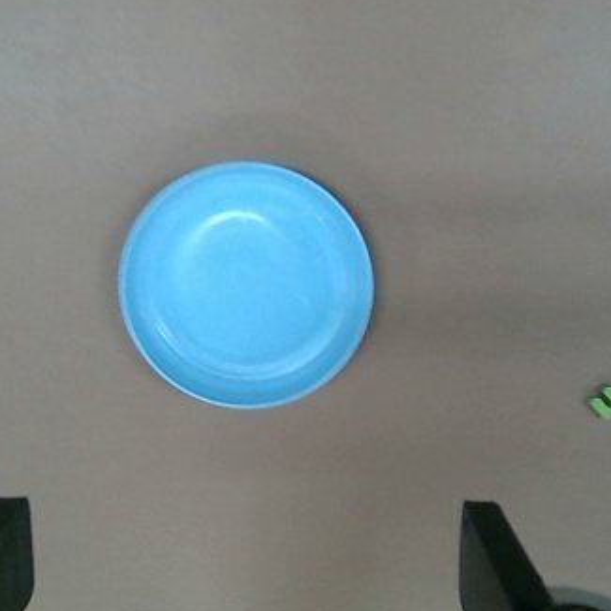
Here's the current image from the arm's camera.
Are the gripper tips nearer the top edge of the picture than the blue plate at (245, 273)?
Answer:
no
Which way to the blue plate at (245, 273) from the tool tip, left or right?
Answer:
left
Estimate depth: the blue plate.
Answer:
approx. 59.7 cm
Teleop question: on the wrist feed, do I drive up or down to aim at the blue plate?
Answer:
up
